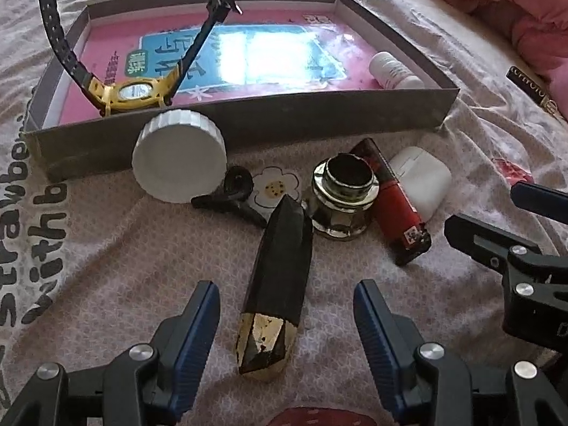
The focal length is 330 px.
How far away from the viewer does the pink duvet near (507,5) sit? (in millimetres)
I'd say 487 millimetres.
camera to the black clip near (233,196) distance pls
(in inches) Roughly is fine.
7 inches.
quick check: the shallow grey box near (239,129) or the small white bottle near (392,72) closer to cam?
I'd say the shallow grey box.
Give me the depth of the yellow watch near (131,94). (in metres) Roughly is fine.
Its depth is about 0.18 metres.
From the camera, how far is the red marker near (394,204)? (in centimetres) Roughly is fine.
Looks like 17 centimetres.
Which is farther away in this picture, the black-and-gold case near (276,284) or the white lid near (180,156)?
The white lid.
